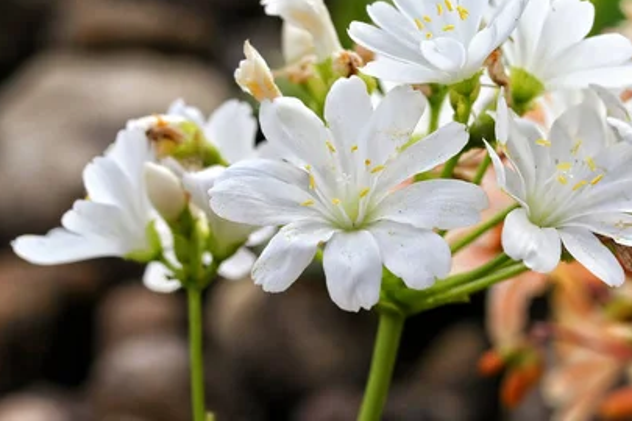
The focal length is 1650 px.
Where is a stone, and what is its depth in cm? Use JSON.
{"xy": [60, 133], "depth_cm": 60.1}
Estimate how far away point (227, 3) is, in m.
0.749
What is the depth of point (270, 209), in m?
0.171
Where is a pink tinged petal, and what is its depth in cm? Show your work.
Pixel: (434, 205)
Endpoints: (376, 208), (487, 201)
Span in pixels = √((487 - 376)² + (208 - 201)²) = 111 px
Physical span ≈ 1.1 cm
Distance = focal length · physical span / span in pixels = 1650 · 1.1 / 111 = 16.4 cm
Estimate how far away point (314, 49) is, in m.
0.195
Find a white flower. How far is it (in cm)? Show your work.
Pixel: (351, 192)
Endpoints: (211, 189), (486, 198)
Span in pixels = √((486 - 211)² + (198 - 189)²) = 275 px
Physical span ≈ 2.9 cm
Distance = focal length · physical span / span in pixels = 1650 · 2.9 / 275 = 17.4 cm
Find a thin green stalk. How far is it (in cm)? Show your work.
Pixel: (475, 286)
Endpoints: (420, 307), (526, 267)
Span in pixels = √((526 - 420)² + (307 - 267)²) = 113 px
Physical span ≈ 1.2 cm
Distance = focal length · physical span / span in pixels = 1650 · 1.2 / 113 = 17.5 cm
